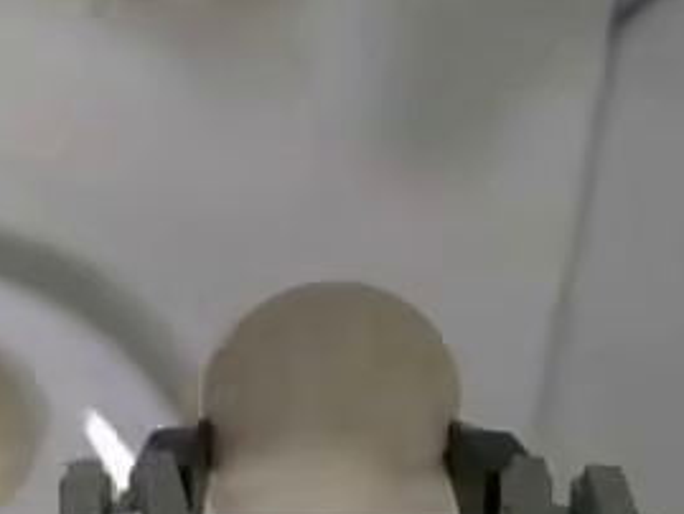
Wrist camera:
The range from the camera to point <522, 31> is 57.0cm.
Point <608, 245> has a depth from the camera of 58.4cm.
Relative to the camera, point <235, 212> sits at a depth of 49.3cm.
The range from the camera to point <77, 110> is 46.2cm.
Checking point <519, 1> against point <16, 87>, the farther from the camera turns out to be point <519, 1>.
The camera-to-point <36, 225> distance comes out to 45.2cm.
